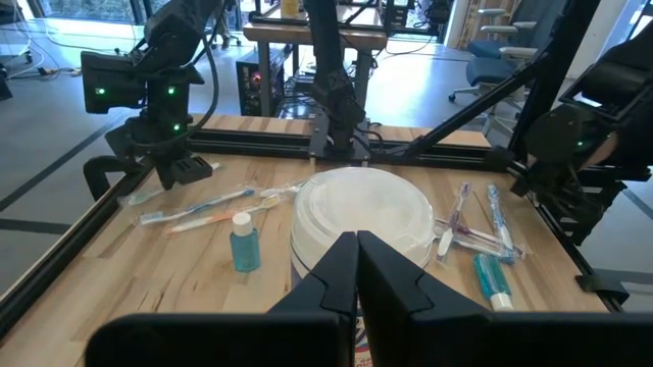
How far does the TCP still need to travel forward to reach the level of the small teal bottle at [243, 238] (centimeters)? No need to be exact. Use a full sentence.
Looking down the gripper's axis, the fingertips are behind the small teal bottle at [243, 238] by 26 cm.

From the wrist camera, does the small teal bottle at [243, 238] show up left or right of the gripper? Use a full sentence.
To grasp the small teal bottle at [243, 238], the jaws have to slide left.

